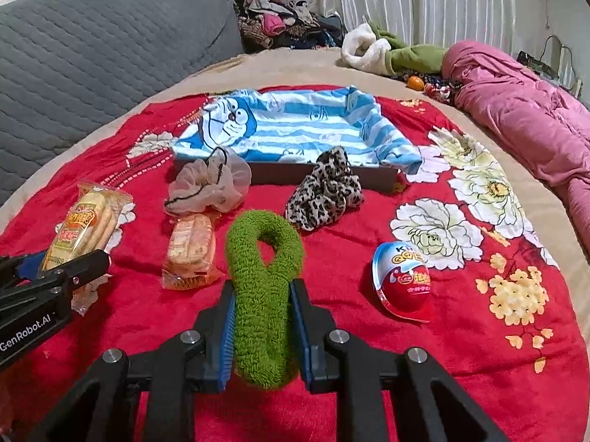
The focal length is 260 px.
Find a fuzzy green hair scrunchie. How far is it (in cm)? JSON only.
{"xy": [264, 364], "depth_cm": 9.1}
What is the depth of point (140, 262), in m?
0.243
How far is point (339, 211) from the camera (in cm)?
25.2
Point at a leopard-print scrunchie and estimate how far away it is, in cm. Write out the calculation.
Position in the image: (330, 189)
Edge pixels: (309, 175), (338, 219)
Apparent span = √((338 - 309)² + (219 - 175)²) = 53 px
True span ≈ 5.3 cm
Distance = focal length · true span / apparent span = 260 · 5.3 / 53 = 26.0 cm
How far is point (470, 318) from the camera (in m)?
0.159
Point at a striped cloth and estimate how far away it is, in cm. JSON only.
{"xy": [278, 126], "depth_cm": 46.7}
